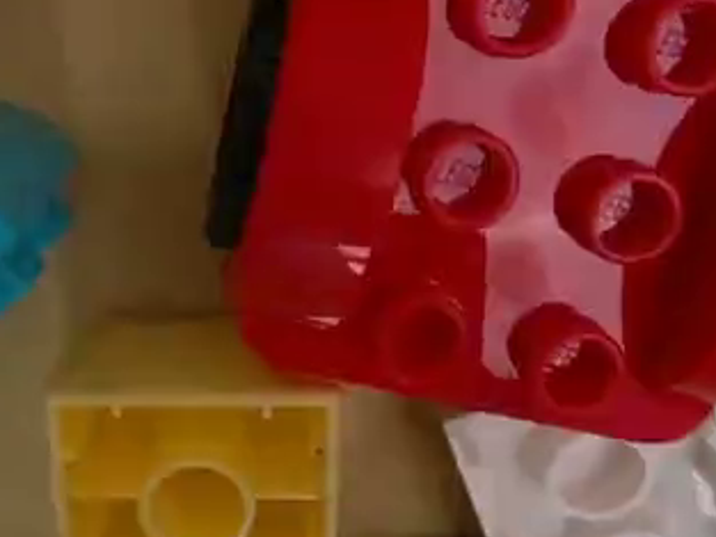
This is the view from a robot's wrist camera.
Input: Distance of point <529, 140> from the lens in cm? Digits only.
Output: 9.0
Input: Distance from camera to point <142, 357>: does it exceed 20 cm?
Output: No.
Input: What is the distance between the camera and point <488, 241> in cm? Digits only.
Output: 9.3
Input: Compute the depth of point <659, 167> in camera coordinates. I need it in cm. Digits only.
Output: 9.3
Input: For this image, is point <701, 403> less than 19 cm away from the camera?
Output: Yes.
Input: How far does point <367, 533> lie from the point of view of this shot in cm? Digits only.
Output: 12.8
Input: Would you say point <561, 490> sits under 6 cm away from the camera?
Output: No.
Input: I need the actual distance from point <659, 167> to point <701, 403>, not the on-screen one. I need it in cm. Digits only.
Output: 2.6
